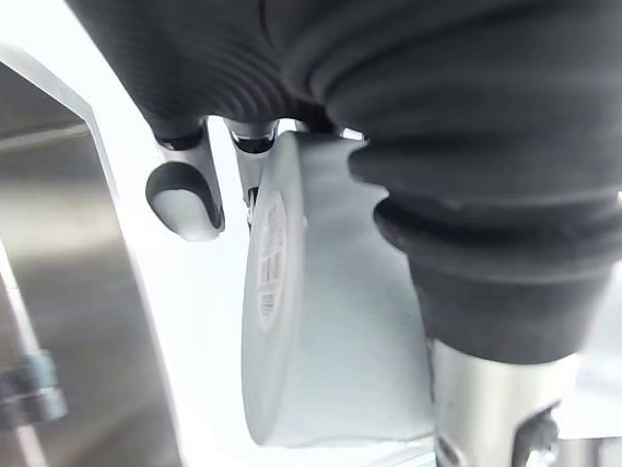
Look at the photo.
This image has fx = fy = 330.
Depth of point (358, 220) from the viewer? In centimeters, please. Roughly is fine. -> 7 cm
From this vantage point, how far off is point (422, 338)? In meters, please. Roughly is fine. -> 0.07 m
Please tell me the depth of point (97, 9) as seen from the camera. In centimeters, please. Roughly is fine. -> 6 cm
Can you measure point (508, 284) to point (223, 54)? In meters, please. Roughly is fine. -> 0.07 m
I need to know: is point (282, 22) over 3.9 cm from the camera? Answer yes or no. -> Yes
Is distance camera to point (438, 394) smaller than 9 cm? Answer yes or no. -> Yes
